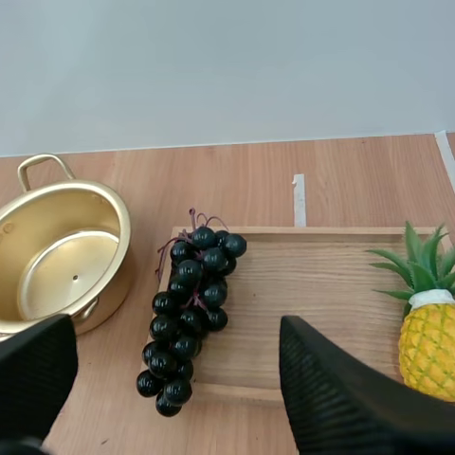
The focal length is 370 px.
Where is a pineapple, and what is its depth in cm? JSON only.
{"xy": [446, 357], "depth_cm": 23.4}
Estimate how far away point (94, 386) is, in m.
0.33
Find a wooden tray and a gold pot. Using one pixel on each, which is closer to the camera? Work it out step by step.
Wooden tray: at (312, 274), depth: about 34.5 cm
Gold pot: at (40, 261), depth: about 41.2 cm
Depths: 34.5 < 41.2
Answer: wooden tray
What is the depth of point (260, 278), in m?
0.35
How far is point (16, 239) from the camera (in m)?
0.39
